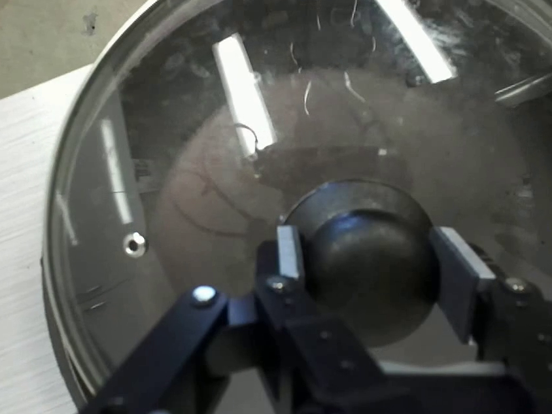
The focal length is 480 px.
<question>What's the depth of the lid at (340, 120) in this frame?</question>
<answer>That's 181 millimeters.</answer>
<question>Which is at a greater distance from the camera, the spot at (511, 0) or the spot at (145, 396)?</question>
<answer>The spot at (511, 0), it's more distant.</answer>
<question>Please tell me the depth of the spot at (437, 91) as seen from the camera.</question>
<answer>Estimated at 182 millimeters.</answer>
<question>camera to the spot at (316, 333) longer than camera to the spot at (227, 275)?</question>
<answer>Nope.</answer>
